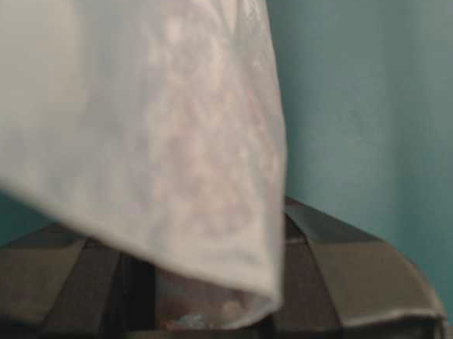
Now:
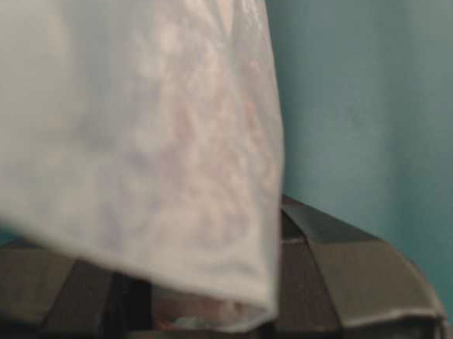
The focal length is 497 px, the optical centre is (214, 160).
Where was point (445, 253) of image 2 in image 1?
[448, 255]
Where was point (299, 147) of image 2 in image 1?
[302, 150]
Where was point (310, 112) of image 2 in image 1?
[313, 115]
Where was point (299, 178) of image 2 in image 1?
[302, 180]
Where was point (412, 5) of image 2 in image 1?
[414, 8]
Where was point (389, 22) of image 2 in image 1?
[391, 24]
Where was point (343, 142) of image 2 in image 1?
[345, 144]
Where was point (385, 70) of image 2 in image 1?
[387, 73]
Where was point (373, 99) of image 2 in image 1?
[375, 101]
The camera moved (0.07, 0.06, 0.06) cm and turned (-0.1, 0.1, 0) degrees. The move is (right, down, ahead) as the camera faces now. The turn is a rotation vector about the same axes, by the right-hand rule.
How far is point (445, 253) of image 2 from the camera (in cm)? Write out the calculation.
In image 1: (448, 255)
Lens distortion: small
Corrected for the turn = (448, 255) rotated by (0.1, -0.1, 0) degrees = (447, 254)
Parallax in x = 447 - 445 = 2 px, too small to triangulate
Depth by eye: about 19.4 cm
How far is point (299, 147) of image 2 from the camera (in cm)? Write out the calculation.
In image 1: (302, 150)
Lens distortion: small
Corrected for the turn = (302, 150) rotated by (0.1, -0.1, 0) degrees = (301, 149)
Parallax in x = 301 - 299 = 2 px, too small to triangulate
Depth by eye: about 20.7 cm
